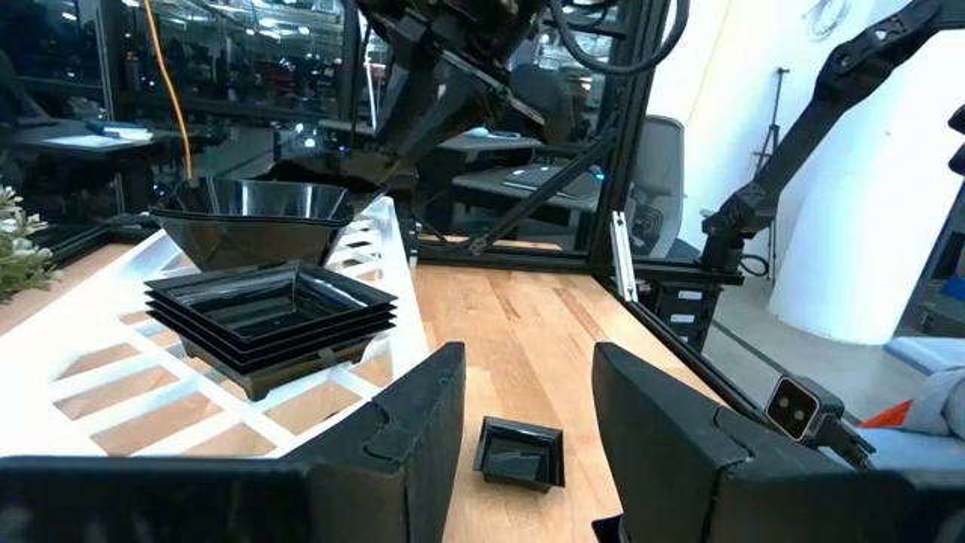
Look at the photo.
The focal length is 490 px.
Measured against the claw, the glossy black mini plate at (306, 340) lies left.
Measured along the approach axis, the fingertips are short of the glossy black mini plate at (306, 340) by 4.5 centimeters.
